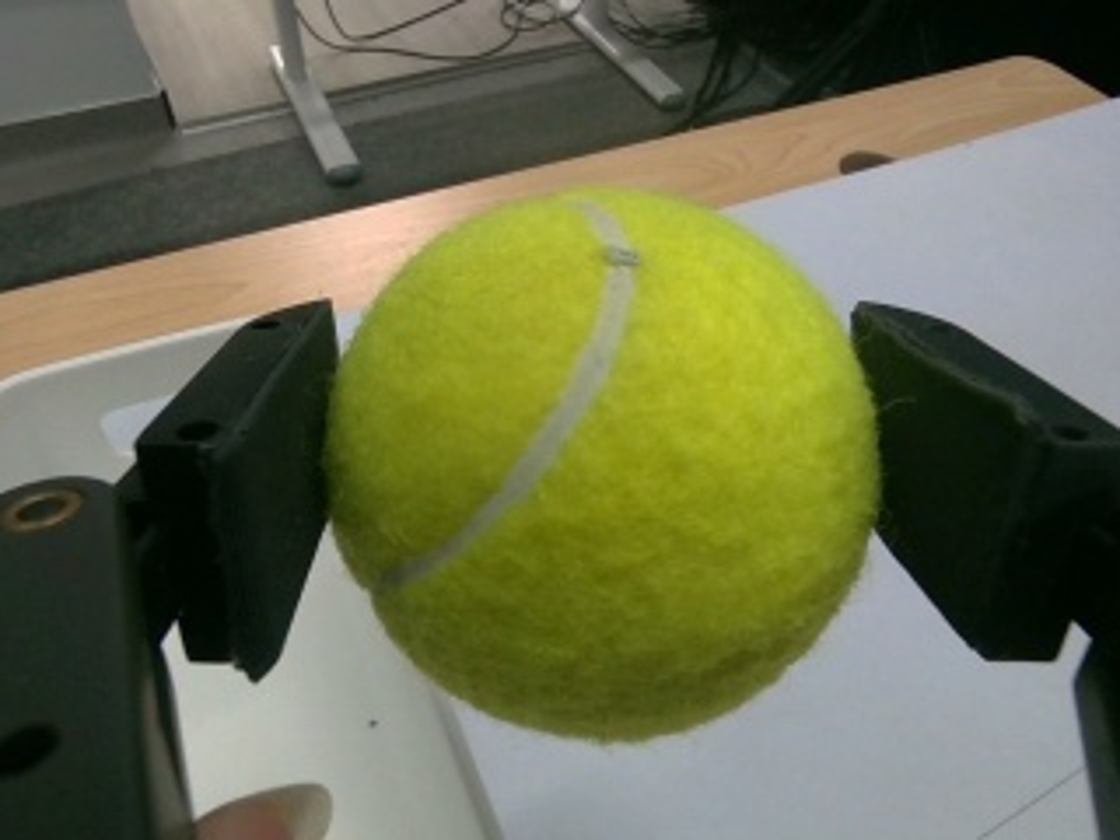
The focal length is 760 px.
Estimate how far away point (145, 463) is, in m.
0.072
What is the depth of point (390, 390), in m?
0.070
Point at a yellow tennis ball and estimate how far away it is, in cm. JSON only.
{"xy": [600, 442], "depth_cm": 6.2}
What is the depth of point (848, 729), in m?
0.257
